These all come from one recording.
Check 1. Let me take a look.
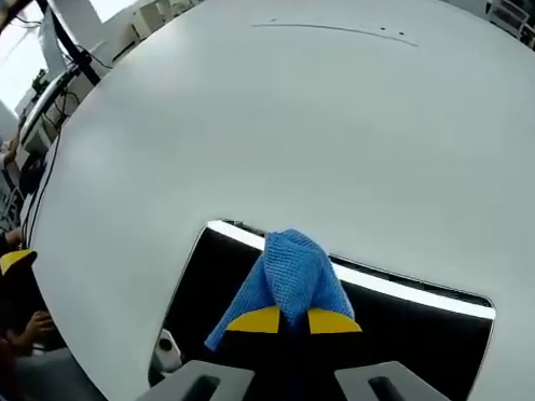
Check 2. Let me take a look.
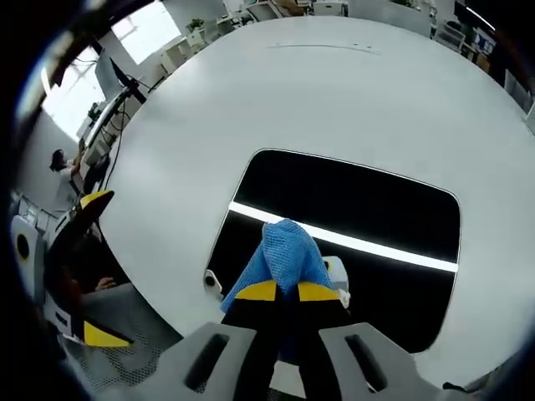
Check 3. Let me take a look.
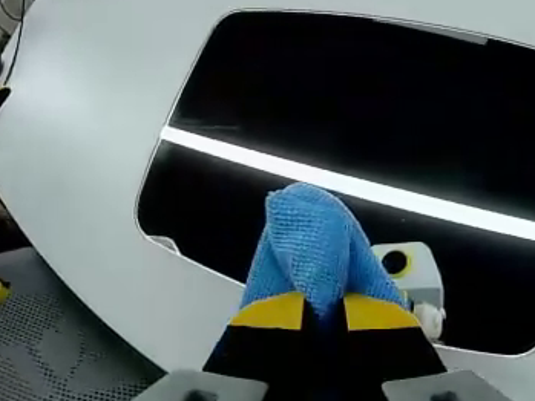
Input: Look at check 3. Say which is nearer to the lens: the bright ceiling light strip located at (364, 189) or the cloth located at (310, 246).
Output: The cloth
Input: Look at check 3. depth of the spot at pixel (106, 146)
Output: 0.225m
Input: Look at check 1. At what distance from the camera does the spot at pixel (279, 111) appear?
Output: 0.213m
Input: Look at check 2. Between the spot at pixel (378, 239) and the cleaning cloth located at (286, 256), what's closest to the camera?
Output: The cleaning cloth located at (286, 256)
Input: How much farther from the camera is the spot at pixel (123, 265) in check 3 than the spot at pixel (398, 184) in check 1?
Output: 0.041m
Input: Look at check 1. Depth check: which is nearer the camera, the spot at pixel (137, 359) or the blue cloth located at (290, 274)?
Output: The blue cloth located at (290, 274)
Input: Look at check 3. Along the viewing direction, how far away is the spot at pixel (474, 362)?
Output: 0.115m
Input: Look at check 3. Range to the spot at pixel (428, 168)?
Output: 0.134m
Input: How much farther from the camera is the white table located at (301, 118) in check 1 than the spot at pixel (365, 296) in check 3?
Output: 0.098m
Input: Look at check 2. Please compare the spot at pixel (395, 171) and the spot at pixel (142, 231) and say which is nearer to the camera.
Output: The spot at pixel (395, 171)
